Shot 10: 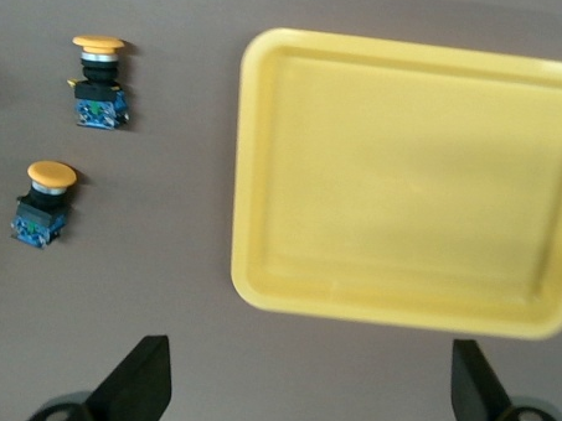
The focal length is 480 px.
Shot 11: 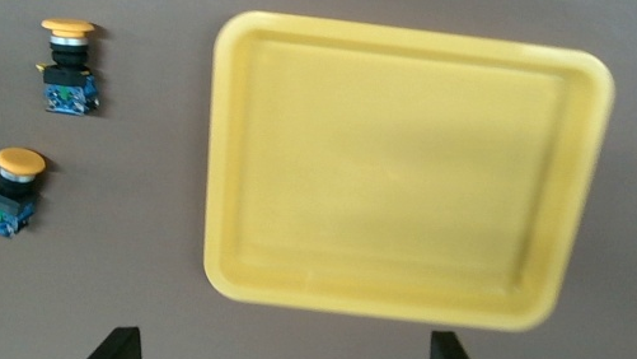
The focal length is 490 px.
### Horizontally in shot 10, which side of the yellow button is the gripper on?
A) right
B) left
A)

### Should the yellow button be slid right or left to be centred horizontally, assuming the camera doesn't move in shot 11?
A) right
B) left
A)

